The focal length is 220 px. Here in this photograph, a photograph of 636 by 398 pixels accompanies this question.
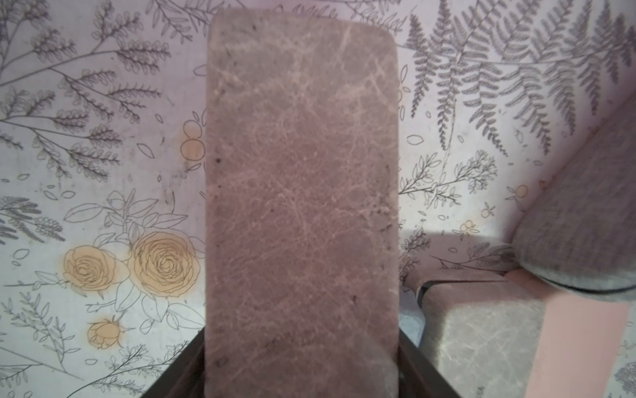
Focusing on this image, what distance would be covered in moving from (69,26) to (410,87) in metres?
0.177

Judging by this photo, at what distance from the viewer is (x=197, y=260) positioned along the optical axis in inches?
5.26

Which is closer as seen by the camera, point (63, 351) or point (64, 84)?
point (64, 84)

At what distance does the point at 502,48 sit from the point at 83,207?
9.94 inches

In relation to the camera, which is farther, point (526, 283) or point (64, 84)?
point (526, 283)

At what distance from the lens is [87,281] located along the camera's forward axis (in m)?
0.129

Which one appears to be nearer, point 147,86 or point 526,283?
point 147,86

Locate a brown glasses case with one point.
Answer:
[302,179]

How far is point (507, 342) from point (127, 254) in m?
0.223

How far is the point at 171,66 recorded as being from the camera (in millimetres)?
115

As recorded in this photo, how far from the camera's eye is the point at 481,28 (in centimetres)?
12.7

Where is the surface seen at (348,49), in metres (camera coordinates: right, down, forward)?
(0.013, -0.048, 0.073)

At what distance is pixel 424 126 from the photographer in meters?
0.133

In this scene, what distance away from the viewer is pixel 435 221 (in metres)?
0.145

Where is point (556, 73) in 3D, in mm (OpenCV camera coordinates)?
(150, -76, 135)

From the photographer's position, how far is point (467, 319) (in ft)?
0.389

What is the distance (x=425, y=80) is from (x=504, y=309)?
0.417 ft

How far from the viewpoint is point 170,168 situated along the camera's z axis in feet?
0.404
